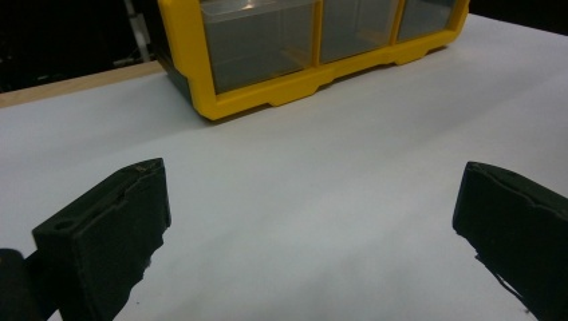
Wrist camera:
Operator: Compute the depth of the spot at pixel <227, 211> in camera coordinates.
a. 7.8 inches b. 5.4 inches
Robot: a. 7.8 inches
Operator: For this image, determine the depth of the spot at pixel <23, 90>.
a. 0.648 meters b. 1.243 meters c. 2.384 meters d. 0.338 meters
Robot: d. 0.338 meters
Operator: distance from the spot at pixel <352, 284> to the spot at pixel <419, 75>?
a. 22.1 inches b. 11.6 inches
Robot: b. 11.6 inches
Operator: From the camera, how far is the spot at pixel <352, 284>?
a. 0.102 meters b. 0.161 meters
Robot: b. 0.161 meters
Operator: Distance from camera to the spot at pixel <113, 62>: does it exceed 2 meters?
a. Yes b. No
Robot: b. No
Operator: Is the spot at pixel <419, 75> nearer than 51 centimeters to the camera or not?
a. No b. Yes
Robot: b. Yes
